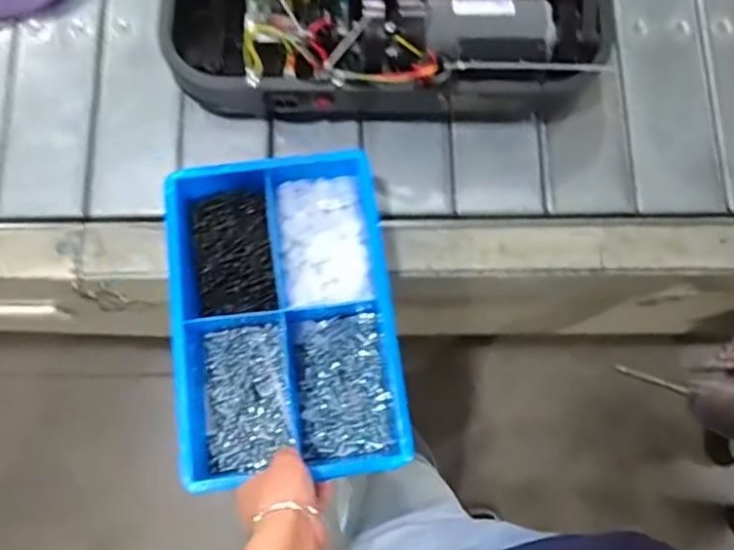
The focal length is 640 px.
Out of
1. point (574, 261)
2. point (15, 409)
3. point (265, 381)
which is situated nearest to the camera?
point (265, 381)

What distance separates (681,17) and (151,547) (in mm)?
1268

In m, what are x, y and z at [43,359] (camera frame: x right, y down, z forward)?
(-0.628, 0.164, 1.234)

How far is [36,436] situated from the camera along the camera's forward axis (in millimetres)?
1247

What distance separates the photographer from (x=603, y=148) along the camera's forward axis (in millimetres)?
713

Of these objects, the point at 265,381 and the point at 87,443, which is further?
the point at 87,443

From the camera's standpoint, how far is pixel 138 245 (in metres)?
0.674

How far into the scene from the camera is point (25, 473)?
4.122 ft

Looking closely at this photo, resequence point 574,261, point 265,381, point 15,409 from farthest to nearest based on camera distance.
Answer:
1. point 15,409
2. point 574,261
3. point 265,381

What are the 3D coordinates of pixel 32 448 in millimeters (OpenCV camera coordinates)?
(-655, 339, 1247)

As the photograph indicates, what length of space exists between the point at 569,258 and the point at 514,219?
7.1cm

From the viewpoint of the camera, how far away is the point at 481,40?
0.627m

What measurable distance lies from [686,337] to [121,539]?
3.811ft

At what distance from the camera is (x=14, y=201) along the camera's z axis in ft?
2.269

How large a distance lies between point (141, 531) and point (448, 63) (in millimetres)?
1098

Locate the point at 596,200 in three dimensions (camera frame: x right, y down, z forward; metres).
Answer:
(0.252, -0.082, 0.700)

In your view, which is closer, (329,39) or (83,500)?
(329,39)

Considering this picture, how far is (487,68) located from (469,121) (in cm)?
8.8

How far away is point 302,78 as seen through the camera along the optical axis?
0.658 m

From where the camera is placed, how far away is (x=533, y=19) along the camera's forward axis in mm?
636

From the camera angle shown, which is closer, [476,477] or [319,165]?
[319,165]

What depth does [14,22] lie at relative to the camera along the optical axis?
73.6 centimetres

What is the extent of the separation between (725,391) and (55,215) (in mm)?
655
